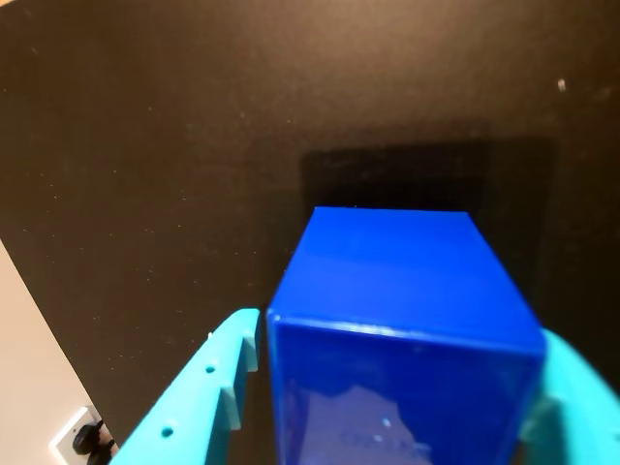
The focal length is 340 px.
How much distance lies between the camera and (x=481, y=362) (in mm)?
72

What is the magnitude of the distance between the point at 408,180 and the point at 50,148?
16.0 centimetres

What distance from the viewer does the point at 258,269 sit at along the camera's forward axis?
16.5cm

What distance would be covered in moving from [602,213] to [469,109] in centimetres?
6.4

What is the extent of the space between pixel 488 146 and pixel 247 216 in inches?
3.80

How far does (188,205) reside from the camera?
0.511ft

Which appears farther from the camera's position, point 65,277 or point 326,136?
point 65,277

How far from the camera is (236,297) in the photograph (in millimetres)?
176

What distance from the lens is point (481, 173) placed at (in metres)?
0.123

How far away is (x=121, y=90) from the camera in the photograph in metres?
0.136

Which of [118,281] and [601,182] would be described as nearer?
[601,182]

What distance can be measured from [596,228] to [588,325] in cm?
4.7

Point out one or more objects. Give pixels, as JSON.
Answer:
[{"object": "cube", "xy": [408, 319]}]

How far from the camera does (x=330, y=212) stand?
131 millimetres

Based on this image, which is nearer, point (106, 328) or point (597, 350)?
point (597, 350)

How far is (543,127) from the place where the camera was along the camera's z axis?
0.112 meters

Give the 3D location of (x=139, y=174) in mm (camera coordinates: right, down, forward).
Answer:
(-66, -36, 153)

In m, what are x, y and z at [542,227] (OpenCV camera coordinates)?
(0.099, -0.010, 0.128)
